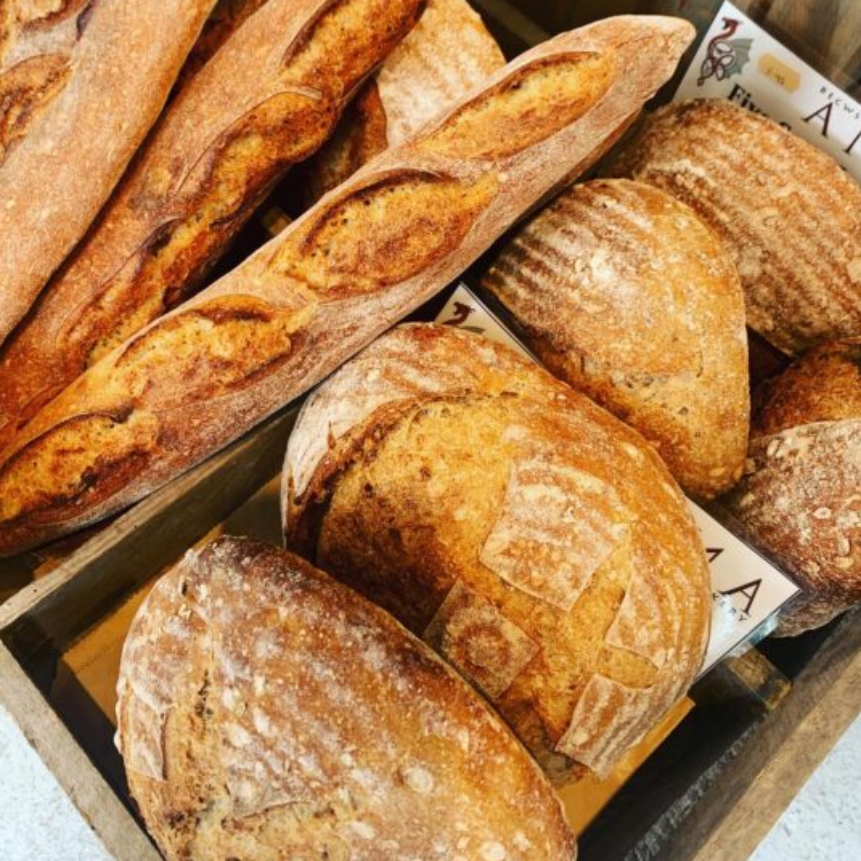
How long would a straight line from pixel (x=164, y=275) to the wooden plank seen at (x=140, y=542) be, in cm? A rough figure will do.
13 centimetres

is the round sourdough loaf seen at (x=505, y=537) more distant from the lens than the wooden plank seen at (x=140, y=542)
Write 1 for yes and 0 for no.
0

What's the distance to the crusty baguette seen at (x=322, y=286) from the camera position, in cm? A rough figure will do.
52 centimetres

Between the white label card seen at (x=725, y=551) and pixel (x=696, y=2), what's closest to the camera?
the white label card seen at (x=725, y=551)

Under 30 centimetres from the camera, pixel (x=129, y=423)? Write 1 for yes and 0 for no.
0

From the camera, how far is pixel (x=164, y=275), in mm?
576 millimetres

